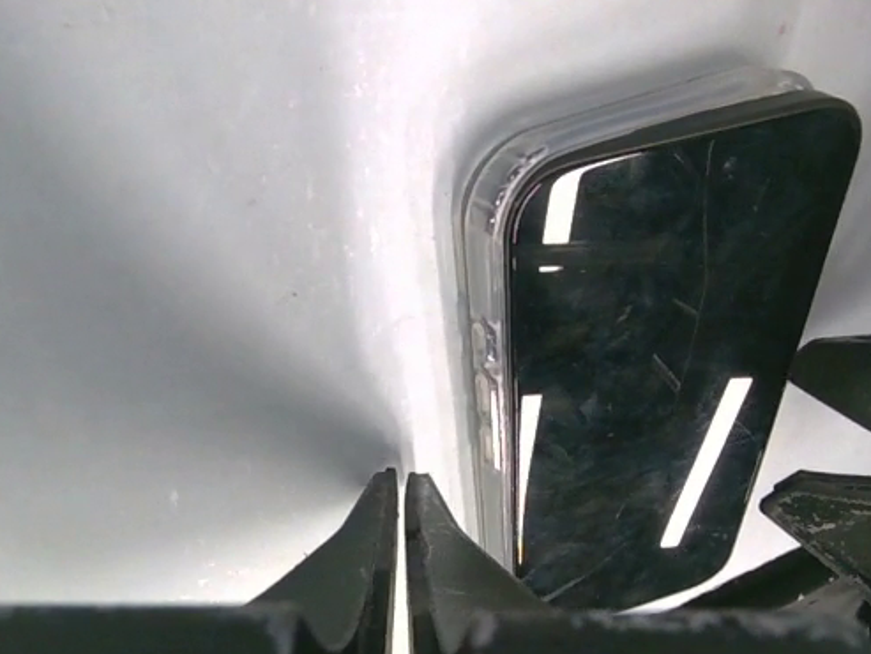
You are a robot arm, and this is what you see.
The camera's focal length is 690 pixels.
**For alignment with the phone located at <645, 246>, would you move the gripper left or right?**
Easy: right.

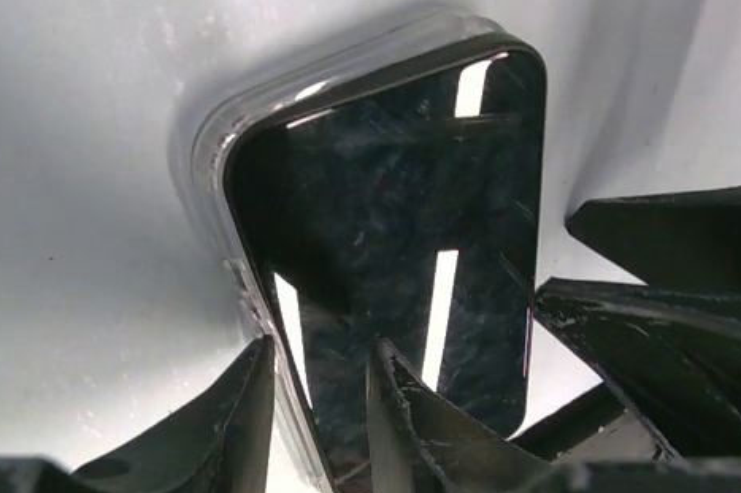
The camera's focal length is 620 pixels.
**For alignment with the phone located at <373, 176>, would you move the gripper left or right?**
Easy: right.

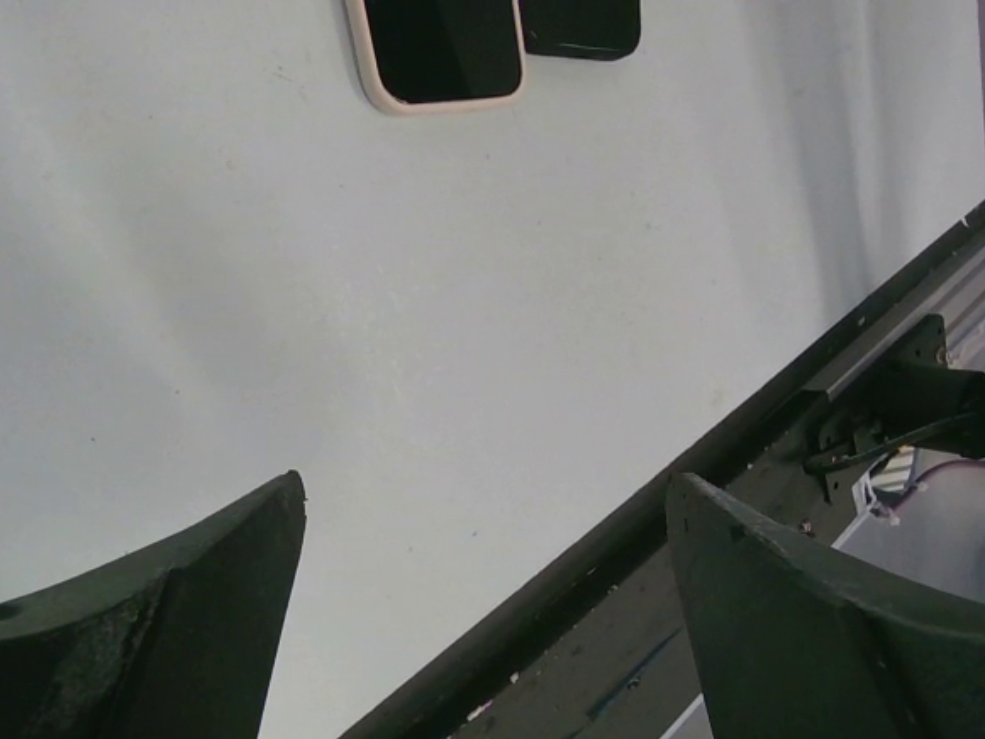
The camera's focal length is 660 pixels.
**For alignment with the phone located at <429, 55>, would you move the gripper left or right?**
Easy: left.

